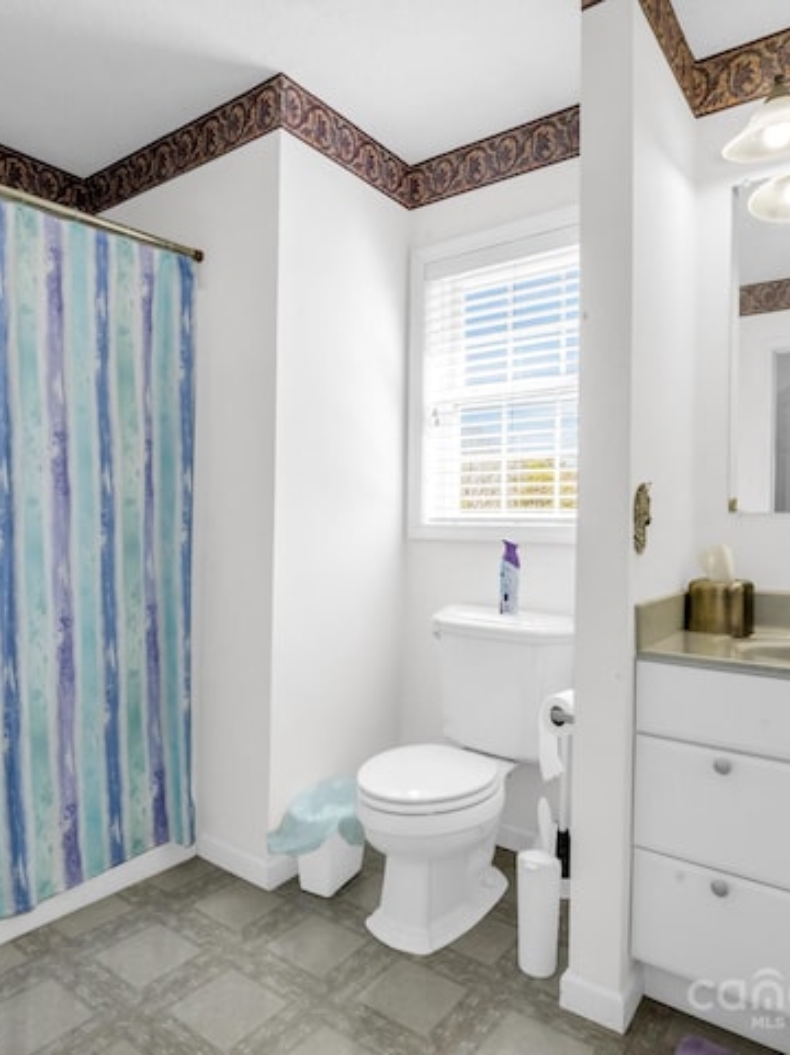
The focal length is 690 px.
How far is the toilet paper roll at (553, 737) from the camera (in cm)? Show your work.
Opposite edges: (556, 692), (556, 779)
Actual size ≈ 24.7 cm
Size in the image = 779 − 692 = 87 px
Depth = focal length × actual size ÷ size in the image = 690 × 24.7 ÷ 87 = 195.9 cm
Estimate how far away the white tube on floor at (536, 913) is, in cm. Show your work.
Opposite edges: (538, 848), (538, 978)
Actual size ≈ 32.9 cm
Size in the image = 978 − 848 = 130 px
Depth = focal length × actual size ÷ size in the image = 690 × 32.9 ÷ 130 = 174.6 cm
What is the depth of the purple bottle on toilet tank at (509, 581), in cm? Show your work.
Opposite edges: (511, 540), (507, 614)
Actual size ≈ 24.1 cm
Size in the image = √((511 − 507)² + (614 − 540)²) = 74 px
Depth = focal length × actual size ÷ size in the image = 690 × 24.1 ÷ 74 = 224.7 cm
